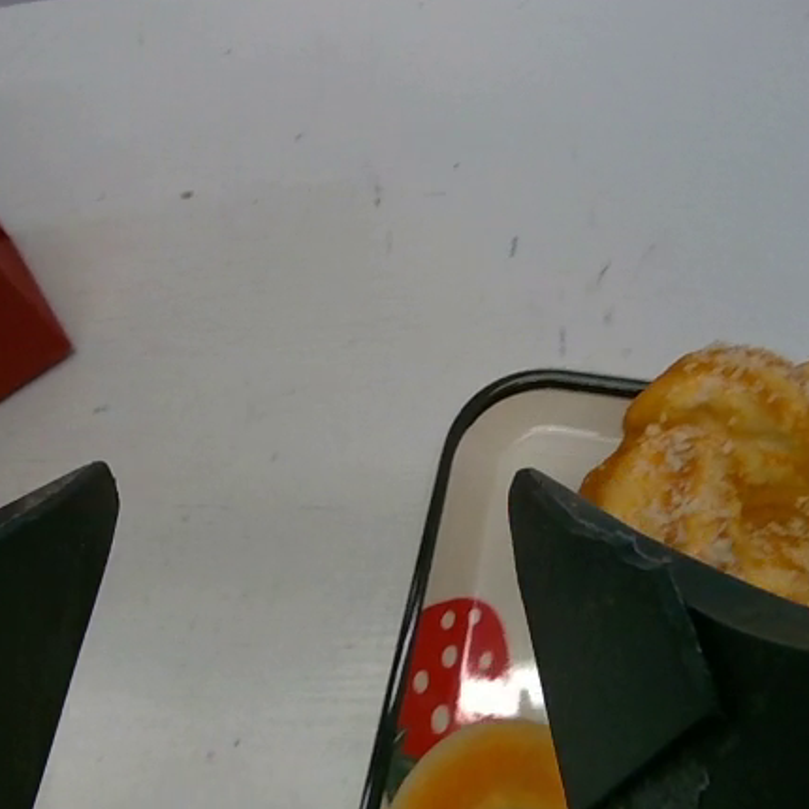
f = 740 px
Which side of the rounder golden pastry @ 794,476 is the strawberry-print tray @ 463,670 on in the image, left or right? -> left
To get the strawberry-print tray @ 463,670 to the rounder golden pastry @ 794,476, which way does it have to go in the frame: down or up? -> up
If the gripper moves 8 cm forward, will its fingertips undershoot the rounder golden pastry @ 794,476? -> no
